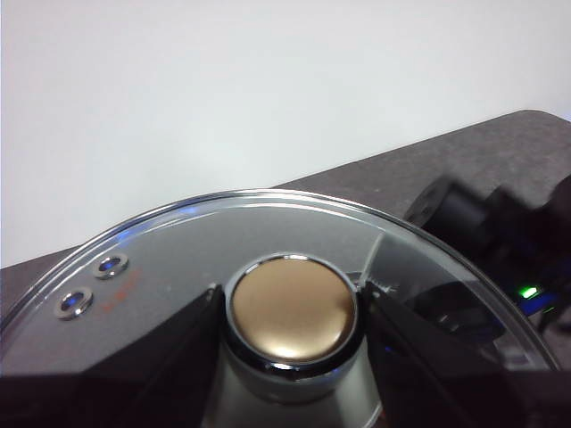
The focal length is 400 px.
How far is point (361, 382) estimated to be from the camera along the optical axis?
0.425 ft

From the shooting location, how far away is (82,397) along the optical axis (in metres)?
0.056

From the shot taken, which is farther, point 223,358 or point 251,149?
point 251,149

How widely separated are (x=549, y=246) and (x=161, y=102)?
2.105 ft

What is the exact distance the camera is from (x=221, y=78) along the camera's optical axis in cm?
73.9

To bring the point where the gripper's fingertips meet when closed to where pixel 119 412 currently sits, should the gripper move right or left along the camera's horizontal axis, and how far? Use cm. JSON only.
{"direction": "left", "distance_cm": 2.8}

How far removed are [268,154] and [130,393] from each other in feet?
2.668

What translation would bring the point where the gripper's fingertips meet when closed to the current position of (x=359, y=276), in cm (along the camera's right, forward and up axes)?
(3.2, 5.8, -0.2)

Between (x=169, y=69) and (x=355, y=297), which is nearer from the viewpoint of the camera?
(x=355, y=297)

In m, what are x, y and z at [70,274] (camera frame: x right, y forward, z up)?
(-0.103, 0.189, -0.028)

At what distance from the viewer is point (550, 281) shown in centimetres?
28.3

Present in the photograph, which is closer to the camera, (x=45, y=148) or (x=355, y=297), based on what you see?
(x=355, y=297)

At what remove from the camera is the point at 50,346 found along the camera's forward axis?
0.528ft

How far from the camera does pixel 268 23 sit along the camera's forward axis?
0.715 m

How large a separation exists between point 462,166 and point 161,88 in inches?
25.05

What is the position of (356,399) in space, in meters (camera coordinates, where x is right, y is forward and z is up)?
(0.020, 0.127, -0.058)

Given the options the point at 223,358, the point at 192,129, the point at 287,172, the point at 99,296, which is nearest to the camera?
the point at 223,358

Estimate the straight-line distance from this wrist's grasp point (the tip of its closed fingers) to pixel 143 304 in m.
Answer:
0.077

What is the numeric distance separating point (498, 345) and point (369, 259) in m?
0.065

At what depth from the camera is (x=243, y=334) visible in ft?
0.369

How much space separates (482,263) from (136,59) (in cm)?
61.5

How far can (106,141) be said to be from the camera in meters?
0.723

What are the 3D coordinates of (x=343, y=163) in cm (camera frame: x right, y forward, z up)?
(12.0, 95.1, 12.0)

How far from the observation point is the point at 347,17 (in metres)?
0.762

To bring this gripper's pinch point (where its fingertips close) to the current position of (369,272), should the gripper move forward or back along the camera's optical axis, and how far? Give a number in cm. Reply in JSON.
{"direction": "forward", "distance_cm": 6.2}

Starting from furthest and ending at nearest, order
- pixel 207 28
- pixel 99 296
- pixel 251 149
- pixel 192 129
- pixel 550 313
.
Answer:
pixel 251 149, pixel 192 129, pixel 207 28, pixel 550 313, pixel 99 296
